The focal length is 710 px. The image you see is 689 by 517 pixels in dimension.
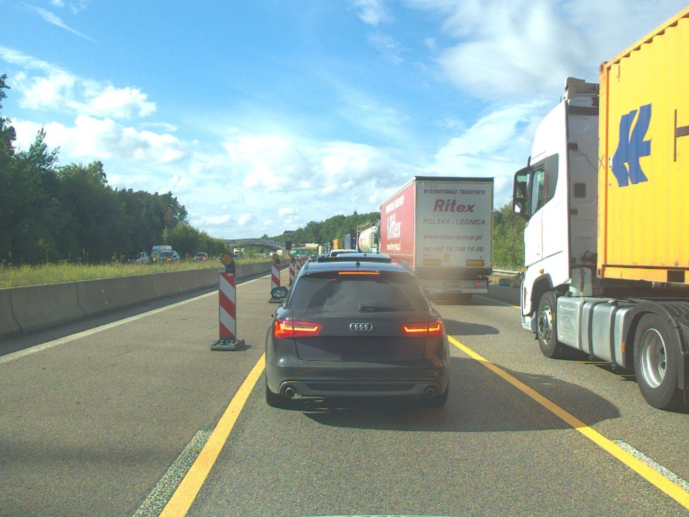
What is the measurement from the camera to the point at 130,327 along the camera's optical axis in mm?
14891

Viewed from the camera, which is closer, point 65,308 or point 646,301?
point 646,301

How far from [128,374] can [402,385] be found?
429cm

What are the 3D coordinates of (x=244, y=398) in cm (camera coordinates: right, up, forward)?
(-106, -141, 756)

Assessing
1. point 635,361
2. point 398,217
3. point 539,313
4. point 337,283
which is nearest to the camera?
point 337,283

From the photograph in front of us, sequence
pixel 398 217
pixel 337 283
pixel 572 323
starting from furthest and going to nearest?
1. pixel 398 217
2. pixel 572 323
3. pixel 337 283

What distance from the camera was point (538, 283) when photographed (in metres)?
11.6

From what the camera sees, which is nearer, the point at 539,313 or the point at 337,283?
the point at 337,283

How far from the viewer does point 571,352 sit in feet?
34.5

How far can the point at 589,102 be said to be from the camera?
34.0 feet

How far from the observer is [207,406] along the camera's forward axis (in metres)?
7.26

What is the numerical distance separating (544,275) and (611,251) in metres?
2.60

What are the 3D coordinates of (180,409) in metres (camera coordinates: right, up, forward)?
(-1.62, -1.42, 7.05)

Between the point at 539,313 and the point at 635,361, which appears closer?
the point at 635,361

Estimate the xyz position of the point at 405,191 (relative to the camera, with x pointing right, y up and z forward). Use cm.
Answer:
(223, 236, 2612)

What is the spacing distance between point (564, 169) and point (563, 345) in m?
2.49

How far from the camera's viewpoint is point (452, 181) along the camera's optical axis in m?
22.6

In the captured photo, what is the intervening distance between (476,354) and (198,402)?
207 inches

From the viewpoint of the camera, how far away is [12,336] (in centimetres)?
1301

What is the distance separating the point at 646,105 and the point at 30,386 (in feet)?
24.8

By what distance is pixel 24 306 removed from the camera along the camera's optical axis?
1398 centimetres

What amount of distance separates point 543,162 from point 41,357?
8283mm

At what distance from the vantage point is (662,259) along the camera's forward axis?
7313mm
